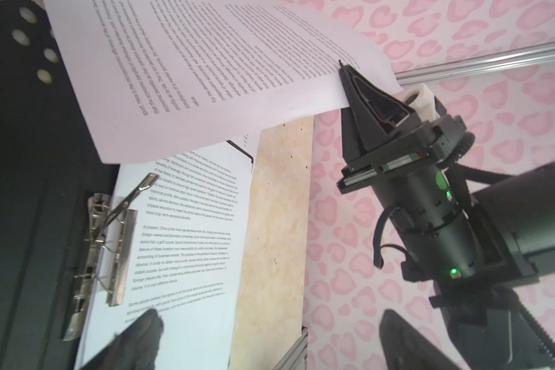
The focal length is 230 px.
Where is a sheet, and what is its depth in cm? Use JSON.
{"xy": [193, 68], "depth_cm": 16.2}
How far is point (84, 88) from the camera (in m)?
0.13
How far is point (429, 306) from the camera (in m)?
0.60
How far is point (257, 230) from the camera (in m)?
0.42
